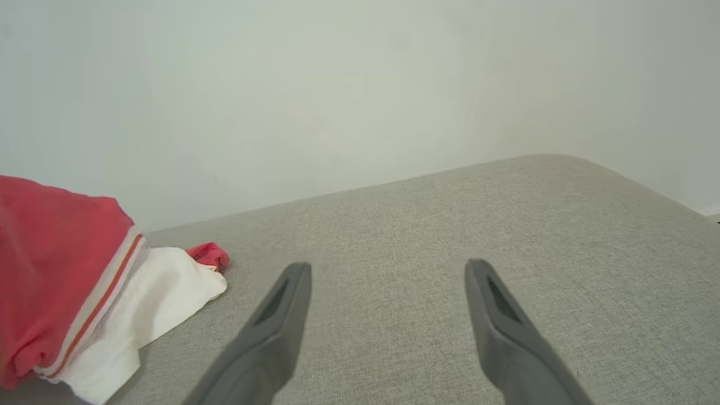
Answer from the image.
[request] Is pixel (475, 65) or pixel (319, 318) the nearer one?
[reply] Pixel (319, 318).
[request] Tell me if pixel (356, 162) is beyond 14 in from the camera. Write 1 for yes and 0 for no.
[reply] 1
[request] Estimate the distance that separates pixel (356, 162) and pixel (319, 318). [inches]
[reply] 15.3 in.
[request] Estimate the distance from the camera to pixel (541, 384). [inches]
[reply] 2.5 in.
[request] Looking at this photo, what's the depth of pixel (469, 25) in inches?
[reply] 22.0 in.
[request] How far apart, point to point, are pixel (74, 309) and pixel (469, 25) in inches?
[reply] 21.6 in.
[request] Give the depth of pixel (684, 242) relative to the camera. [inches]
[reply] 10.2 in.
